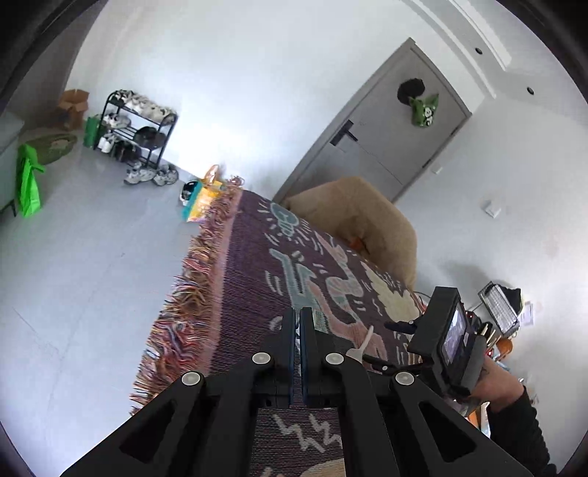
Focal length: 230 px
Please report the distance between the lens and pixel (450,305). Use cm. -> about 20.3 cm
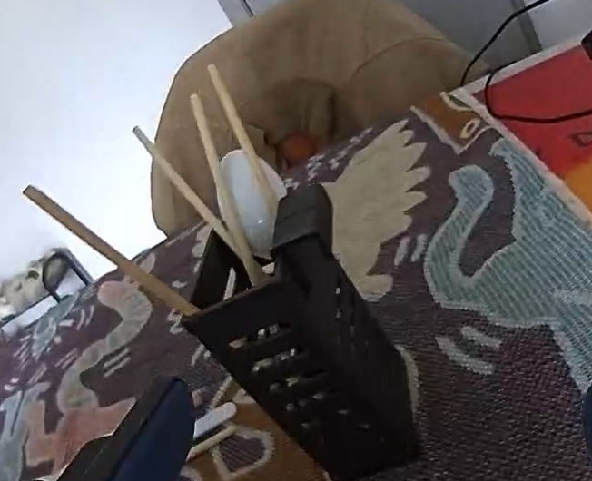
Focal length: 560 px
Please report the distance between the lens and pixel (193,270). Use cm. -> about 55.8 cm
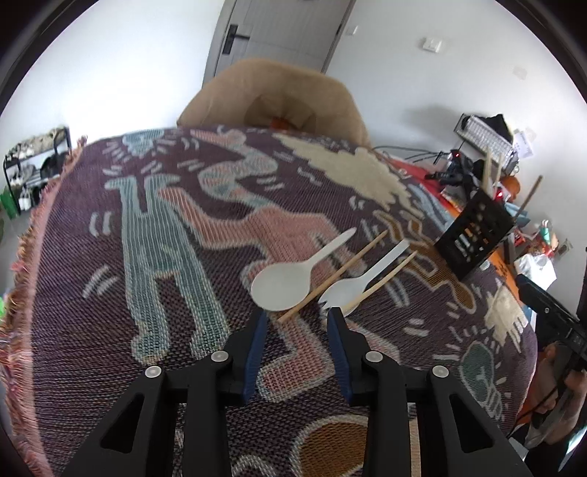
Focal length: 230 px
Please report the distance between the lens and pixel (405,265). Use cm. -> about 24.4 cm
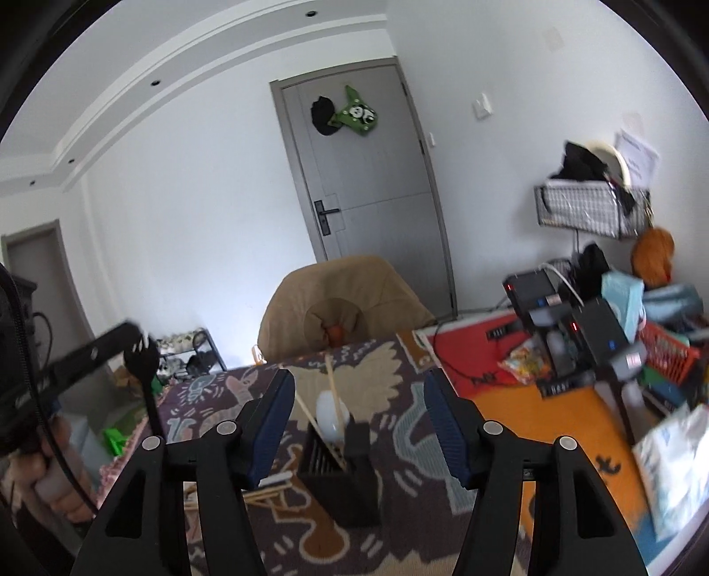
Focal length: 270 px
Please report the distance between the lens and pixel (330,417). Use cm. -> about 24.4 cm
